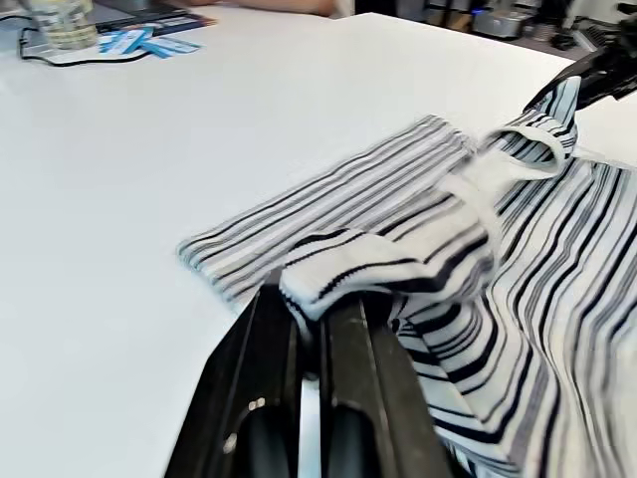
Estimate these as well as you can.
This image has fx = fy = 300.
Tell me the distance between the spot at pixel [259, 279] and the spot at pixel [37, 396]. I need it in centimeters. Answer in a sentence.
The actual distance between the spot at pixel [259, 279] and the spot at pixel [37, 396] is close to 12.8 cm.
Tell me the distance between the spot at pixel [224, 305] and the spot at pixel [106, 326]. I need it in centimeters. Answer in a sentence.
The actual distance between the spot at pixel [224, 305] and the spot at pixel [106, 326] is close to 6.7 cm.
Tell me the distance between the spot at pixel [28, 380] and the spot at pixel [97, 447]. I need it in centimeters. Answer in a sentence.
The actual distance between the spot at pixel [28, 380] and the spot at pixel [97, 447] is close to 5.7 cm.
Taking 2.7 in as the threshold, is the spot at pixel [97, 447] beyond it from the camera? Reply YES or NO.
YES
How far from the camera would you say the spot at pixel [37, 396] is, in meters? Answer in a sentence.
The camera is separated from the spot at pixel [37, 396] by 0.151 m.
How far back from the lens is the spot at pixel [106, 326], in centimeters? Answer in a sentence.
The camera is separated from the spot at pixel [106, 326] by 17.7 cm.
